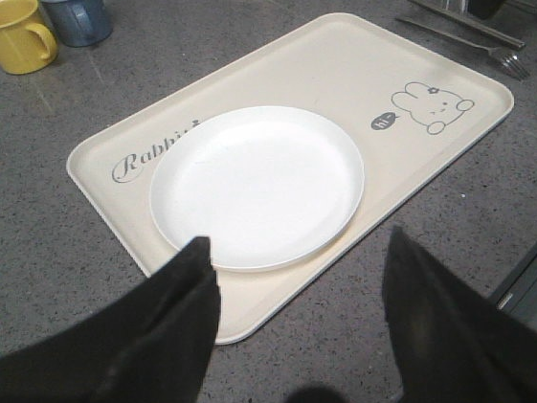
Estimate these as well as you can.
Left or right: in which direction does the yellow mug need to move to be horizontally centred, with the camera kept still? Right
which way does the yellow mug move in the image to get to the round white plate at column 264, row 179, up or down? Down
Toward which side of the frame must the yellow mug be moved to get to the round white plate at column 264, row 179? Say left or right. Right
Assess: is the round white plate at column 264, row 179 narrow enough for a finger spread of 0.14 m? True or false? False
